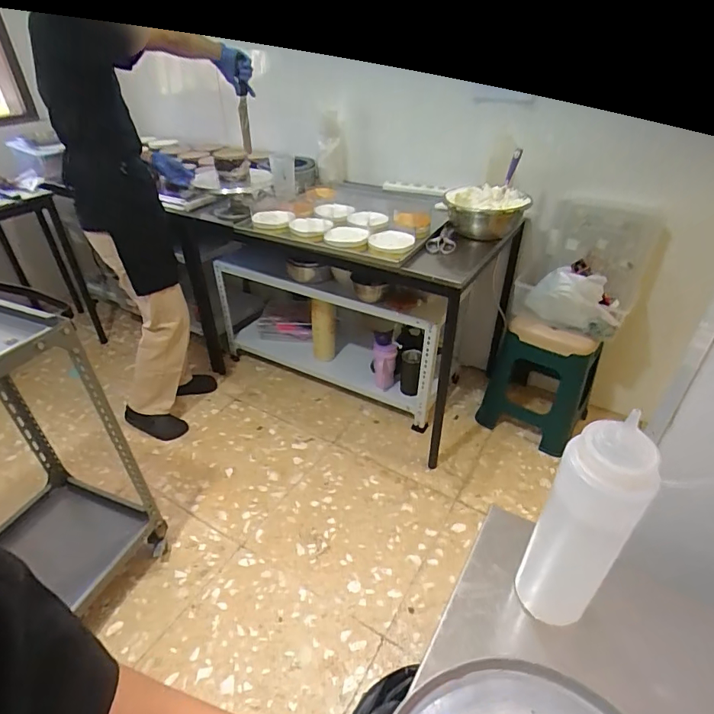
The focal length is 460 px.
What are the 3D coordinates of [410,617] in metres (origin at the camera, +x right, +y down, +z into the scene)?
(0.141, 0.695, 1.214)

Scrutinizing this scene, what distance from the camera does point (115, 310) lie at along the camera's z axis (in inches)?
93.23

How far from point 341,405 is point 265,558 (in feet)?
2.285

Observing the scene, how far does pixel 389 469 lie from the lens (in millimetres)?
1638

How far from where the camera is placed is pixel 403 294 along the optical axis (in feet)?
4.875

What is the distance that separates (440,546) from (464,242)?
0.941 metres

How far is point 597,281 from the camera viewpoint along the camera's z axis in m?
1.378

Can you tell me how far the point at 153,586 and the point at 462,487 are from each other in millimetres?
990

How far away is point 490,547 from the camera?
60.0 cm

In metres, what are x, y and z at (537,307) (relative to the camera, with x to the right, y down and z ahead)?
(0.598, -0.163, 1.508)

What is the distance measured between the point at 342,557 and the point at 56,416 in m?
1.379

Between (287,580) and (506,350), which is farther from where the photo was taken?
(506,350)

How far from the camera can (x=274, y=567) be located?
133.4cm

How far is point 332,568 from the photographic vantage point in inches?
52.19

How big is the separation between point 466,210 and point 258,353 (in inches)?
45.37

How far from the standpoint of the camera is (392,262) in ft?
4.246

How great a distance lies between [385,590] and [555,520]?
97.3 centimetres

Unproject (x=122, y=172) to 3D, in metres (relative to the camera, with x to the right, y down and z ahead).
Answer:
(-0.720, -0.568, 1.398)

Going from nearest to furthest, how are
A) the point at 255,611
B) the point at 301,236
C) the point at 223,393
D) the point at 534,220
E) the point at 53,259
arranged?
the point at 255,611 < the point at 301,236 < the point at 534,220 < the point at 223,393 < the point at 53,259

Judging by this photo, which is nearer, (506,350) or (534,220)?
(534,220)

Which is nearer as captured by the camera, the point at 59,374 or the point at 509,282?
the point at 509,282

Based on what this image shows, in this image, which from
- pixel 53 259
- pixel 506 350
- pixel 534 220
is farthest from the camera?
pixel 53 259

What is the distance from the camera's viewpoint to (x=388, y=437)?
1.742 meters
